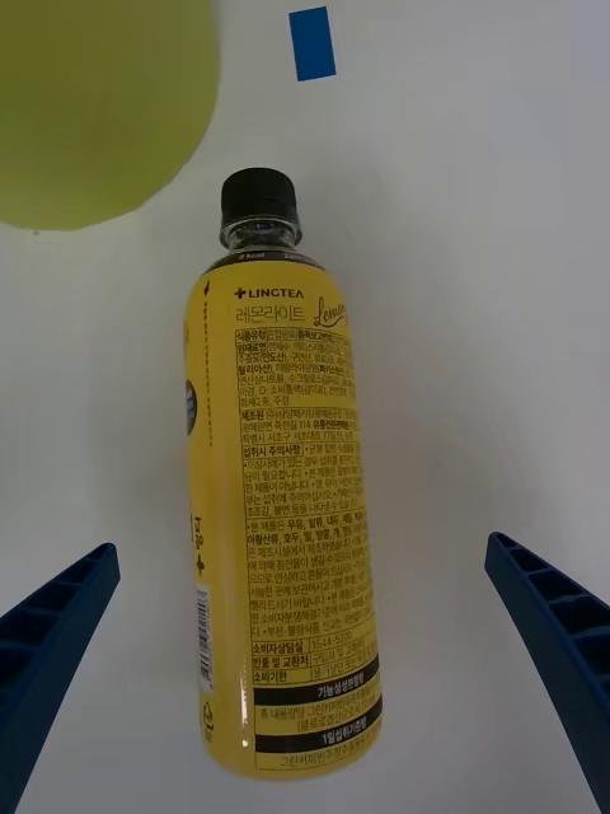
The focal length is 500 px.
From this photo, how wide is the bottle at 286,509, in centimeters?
5.9 centimeters
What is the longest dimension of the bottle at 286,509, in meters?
0.204 meters
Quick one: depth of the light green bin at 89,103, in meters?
0.174 meters
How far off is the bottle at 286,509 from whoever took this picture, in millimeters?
154 millimeters
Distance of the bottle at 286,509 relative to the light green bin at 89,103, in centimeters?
15.7 centimeters
